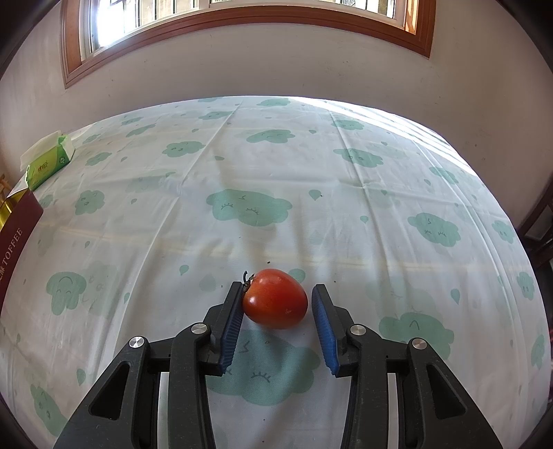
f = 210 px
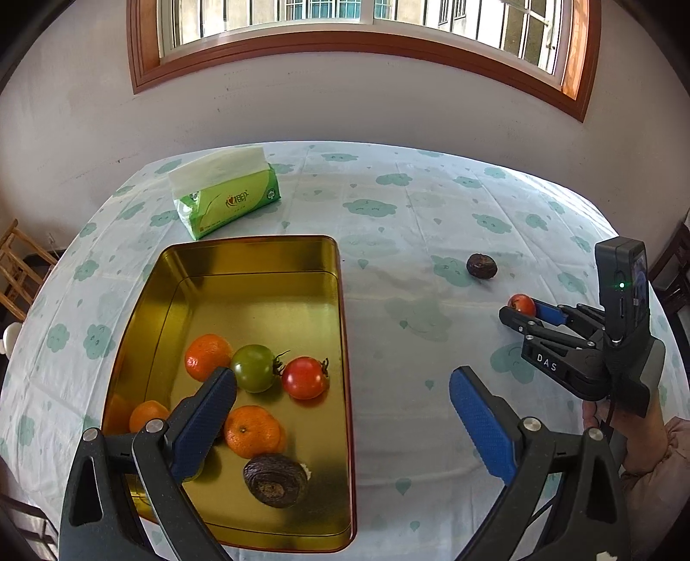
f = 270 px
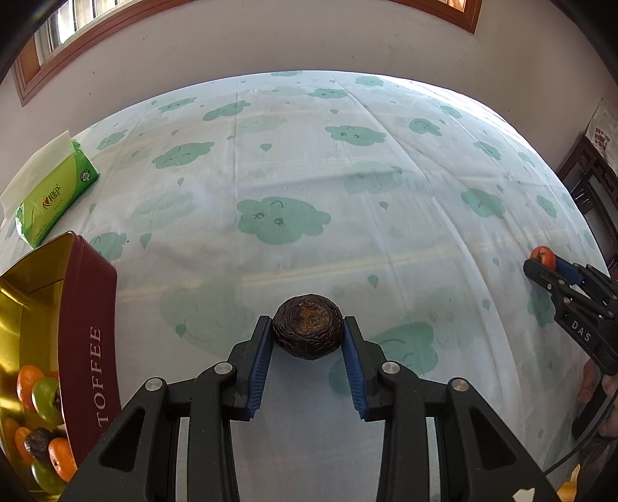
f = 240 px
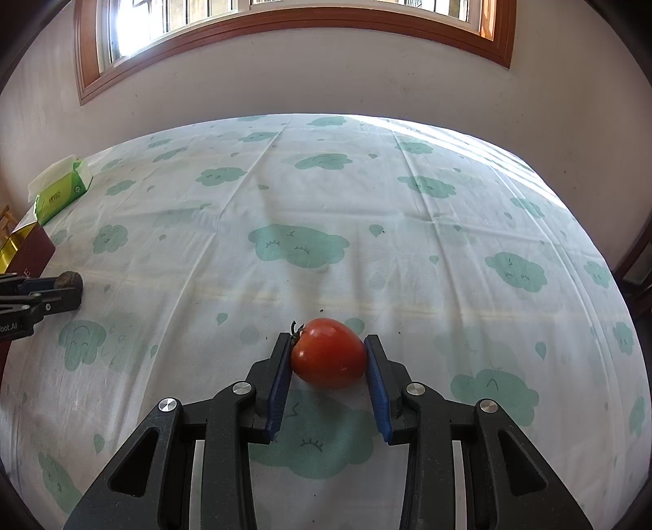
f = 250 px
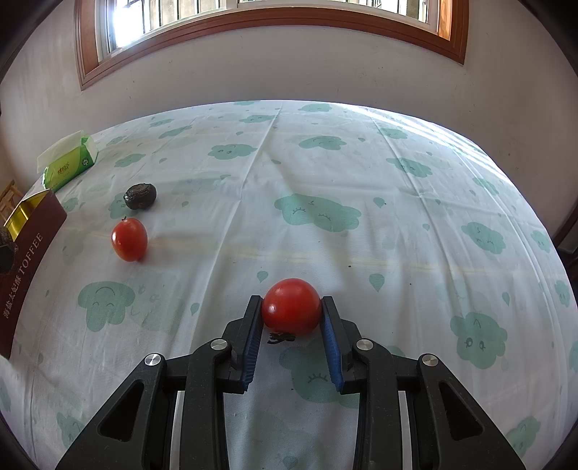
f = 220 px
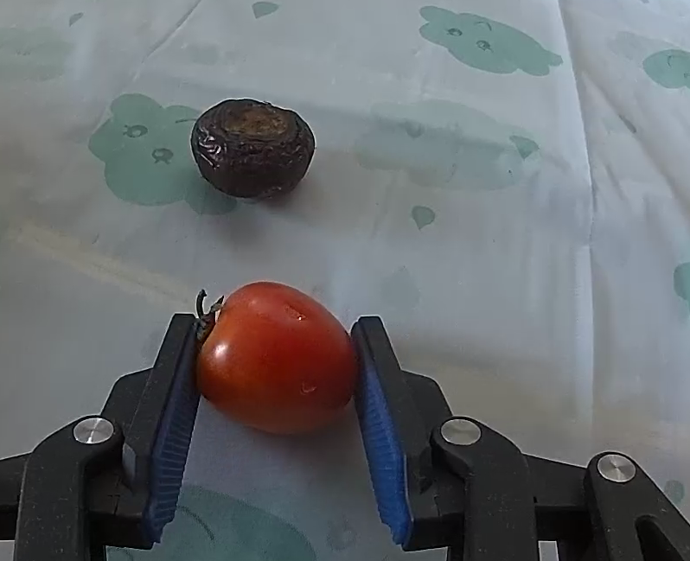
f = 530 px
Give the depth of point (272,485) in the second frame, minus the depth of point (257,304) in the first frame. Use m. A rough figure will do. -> 0.03 meters
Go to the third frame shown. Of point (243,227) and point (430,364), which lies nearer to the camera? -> point (430,364)
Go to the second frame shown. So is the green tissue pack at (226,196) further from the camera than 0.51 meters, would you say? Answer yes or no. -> no
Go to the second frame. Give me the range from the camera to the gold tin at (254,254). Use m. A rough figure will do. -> about 0.24 meters
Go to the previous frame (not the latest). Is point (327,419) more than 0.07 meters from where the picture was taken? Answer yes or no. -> yes
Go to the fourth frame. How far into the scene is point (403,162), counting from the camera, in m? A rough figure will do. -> about 0.28 meters
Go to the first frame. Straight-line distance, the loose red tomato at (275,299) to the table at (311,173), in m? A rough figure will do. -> about 0.15 meters
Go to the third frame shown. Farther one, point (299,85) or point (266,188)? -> point (299,85)
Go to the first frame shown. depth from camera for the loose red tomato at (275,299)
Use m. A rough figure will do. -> about 0.10 meters
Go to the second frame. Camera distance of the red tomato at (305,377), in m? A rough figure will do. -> about 0.18 meters
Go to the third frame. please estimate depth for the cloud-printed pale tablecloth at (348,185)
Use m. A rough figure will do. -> about 0.19 meters
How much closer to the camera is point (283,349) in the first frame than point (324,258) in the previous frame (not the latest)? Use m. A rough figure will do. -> 0.05 meters
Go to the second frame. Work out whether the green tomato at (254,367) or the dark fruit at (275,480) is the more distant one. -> the green tomato
